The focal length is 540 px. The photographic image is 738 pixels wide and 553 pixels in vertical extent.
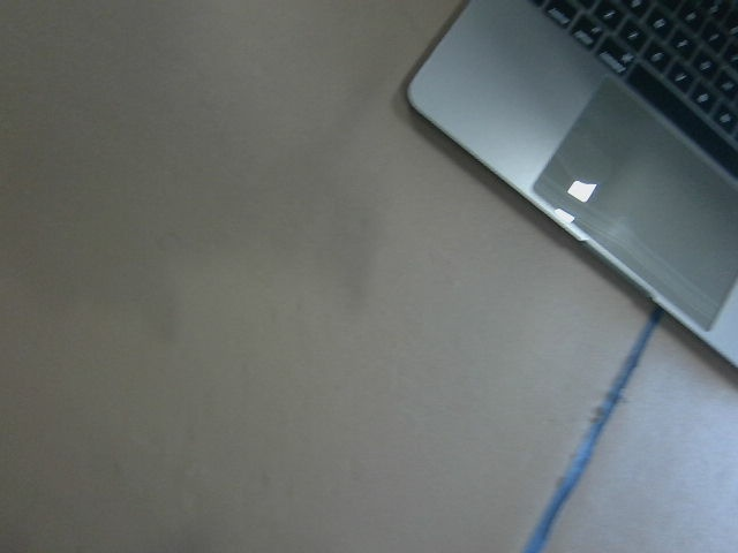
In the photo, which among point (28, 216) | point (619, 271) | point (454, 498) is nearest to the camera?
point (28, 216)

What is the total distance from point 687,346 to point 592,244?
86 millimetres

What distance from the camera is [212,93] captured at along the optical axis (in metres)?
0.264

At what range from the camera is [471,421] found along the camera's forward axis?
11.16 inches

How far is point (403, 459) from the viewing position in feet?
0.901

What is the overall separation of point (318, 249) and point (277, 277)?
0.082ft

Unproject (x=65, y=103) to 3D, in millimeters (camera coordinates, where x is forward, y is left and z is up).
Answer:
(250, 142, 83)

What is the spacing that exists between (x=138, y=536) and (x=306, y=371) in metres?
0.106

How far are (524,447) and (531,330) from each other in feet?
0.208

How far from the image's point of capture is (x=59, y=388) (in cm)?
24.3

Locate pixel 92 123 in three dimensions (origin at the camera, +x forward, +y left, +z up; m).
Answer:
(0.252, 0.130, 0.073)

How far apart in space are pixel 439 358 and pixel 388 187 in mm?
94

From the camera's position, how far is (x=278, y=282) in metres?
0.266

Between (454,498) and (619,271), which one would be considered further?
(619,271)

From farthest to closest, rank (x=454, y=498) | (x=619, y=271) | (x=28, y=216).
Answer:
(x=619, y=271), (x=454, y=498), (x=28, y=216)

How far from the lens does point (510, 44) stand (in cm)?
29.7

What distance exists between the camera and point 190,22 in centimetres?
26.3

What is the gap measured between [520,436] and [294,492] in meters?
0.122

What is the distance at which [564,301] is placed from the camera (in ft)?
0.978

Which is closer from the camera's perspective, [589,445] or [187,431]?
[187,431]

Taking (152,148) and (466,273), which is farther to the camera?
(466,273)

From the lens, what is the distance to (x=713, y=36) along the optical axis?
1.066 ft

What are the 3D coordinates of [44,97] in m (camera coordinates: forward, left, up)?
(0.248, 0.151, 0.085)
